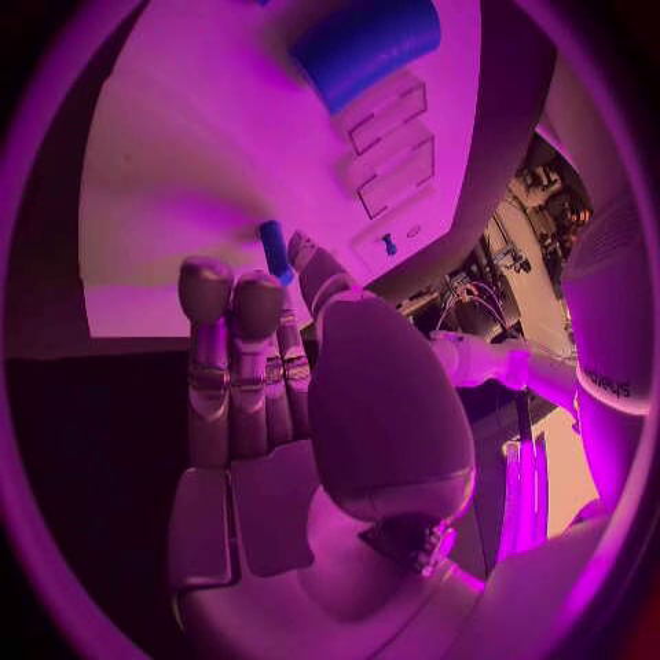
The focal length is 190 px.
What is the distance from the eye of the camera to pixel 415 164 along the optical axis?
11.1 cm

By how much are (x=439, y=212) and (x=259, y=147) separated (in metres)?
0.246

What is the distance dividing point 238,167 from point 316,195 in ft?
0.208

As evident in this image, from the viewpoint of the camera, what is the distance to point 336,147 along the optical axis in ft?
0.325

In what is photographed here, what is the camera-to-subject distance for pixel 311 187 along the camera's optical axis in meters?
0.121

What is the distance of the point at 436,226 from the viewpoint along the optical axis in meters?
0.250

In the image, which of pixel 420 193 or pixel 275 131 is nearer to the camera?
pixel 275 131

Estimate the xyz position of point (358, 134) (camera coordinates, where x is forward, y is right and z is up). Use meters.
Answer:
(0.086, 0.020, 0.094)

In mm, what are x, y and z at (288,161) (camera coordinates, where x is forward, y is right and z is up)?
(96, -23, 84)

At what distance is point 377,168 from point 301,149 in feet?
0.178

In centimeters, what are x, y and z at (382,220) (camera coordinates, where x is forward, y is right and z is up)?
(18.3, 6.3, 9.5)

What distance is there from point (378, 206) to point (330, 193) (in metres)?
0.042

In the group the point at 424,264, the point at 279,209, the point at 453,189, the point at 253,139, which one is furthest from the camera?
the point at 424,264

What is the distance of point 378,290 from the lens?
42.9 cm

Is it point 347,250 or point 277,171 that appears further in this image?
point 347,250

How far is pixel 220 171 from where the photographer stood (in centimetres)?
8.1

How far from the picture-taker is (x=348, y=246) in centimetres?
20.7

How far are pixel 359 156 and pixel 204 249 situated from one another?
12.3 cm

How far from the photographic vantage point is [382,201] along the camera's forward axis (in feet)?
0.448

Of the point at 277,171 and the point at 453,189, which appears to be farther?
the point at 453,189

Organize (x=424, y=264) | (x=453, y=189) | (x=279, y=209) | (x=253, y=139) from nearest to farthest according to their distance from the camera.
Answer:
1. (x=253, y=139)
2. (x=279, y=209)
3. (x=453, y=189)
4. (x=424, y=264)

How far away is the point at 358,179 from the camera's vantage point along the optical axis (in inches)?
4.71

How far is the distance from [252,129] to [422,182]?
136 millimetres
